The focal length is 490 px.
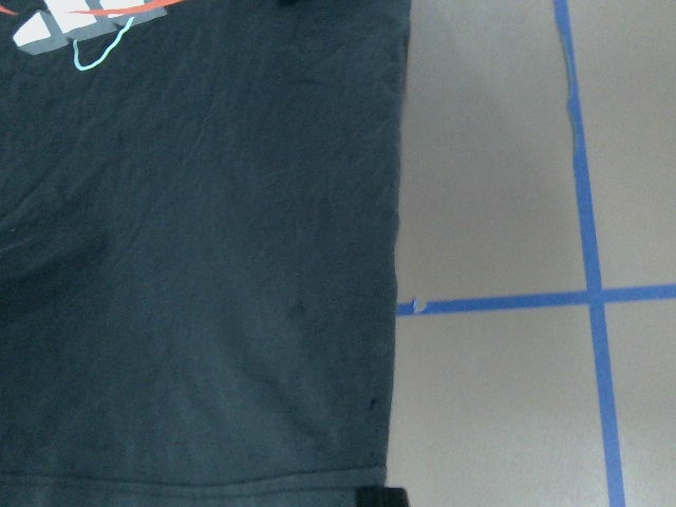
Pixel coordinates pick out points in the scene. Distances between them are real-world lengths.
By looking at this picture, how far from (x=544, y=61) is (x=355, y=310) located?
0.23 m

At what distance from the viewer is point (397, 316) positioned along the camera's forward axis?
0.37m

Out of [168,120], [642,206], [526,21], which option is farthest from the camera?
[168,120]

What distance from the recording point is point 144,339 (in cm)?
38.1

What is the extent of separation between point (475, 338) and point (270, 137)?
0.736ft

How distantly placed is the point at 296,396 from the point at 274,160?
0.18 m

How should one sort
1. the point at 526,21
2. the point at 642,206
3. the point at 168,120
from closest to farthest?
1. the point at 642,206
2. the point at 526,21
3. the point at 168,120

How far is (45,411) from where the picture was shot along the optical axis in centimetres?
38.2

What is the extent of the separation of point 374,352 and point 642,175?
0.741 feet

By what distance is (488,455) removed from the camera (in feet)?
1.14

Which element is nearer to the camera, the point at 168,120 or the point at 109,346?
the point at 109,346

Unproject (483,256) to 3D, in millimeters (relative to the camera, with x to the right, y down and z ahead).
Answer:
(107, 3, 362)

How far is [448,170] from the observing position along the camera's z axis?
14.62 inches

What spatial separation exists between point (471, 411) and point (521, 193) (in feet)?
0.53

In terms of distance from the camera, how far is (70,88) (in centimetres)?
44.9

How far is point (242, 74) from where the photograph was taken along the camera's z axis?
1.355 ft

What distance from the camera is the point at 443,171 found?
1.220ft

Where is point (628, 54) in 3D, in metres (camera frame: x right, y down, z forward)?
(0.207, -0.142, 0.348)

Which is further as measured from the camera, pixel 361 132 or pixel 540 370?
pixel 361 132

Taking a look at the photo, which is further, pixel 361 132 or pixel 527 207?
pixel 361 132

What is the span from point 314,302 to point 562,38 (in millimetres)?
267

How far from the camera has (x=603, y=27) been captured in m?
0.35

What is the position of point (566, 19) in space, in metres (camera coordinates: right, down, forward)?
(0.168, -0.172, 0.359)
